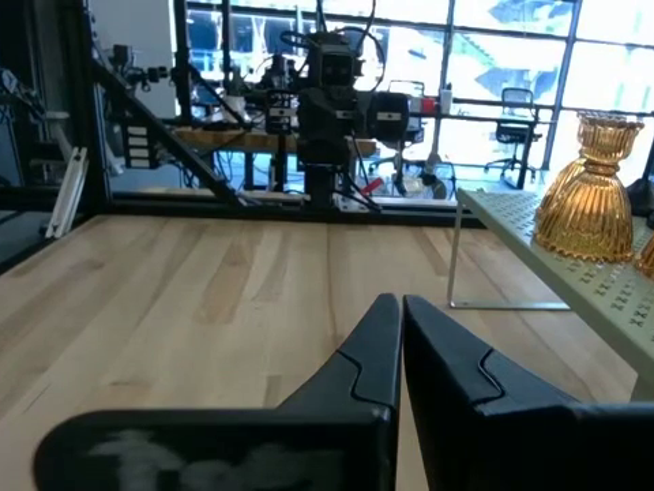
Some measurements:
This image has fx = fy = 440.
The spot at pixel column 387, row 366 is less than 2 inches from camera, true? no
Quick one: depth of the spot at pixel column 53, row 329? 17.1 inches
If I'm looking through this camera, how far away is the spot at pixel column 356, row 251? 25.4 inches
